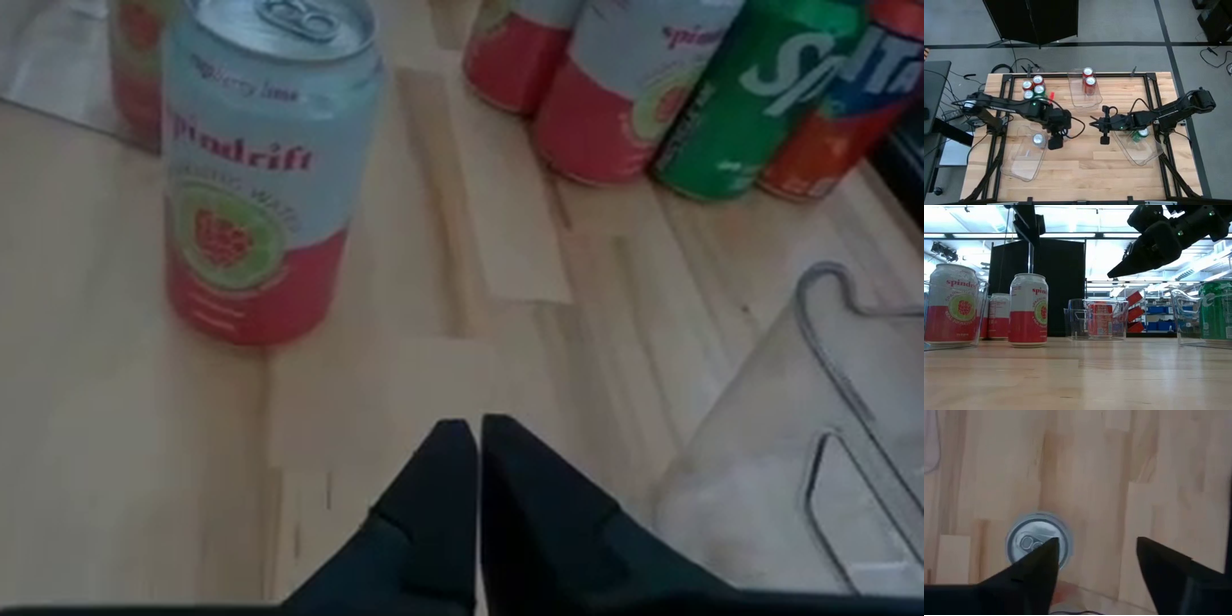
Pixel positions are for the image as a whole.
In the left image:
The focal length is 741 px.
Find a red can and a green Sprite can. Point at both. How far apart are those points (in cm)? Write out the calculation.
Red can: at (890, 46), depth ≈ 35.3 cm
Green Sprite can: at (777, 55), depth ≈ 34.0 cm
Offset across the image ≈ 6.3 cm
Depth offset = 35.3 - 34.0 = 1.3 cm
Total distance = √(offset across the image² + depth offset²) = √(6.3² + 1.3²) = 6.4 cm
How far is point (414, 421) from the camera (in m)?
0.277
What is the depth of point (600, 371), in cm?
31.3
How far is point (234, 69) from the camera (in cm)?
20.0
